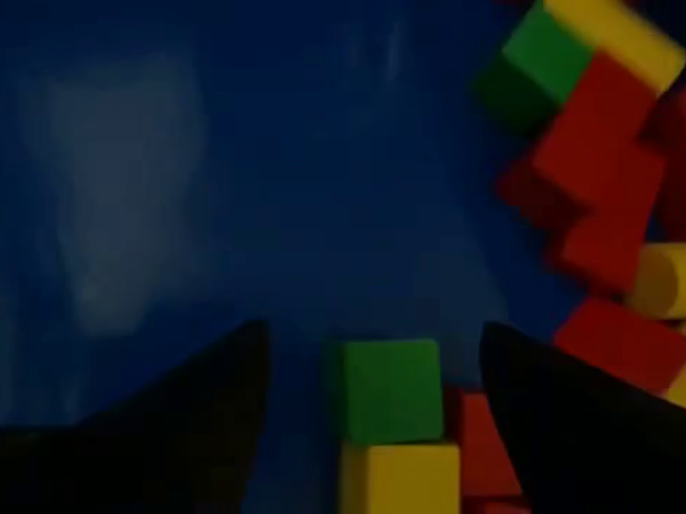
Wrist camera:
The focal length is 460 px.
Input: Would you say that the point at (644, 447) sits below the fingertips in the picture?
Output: yes
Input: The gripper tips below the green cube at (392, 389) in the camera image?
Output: no
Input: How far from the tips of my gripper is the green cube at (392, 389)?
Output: 2.4 centimetres
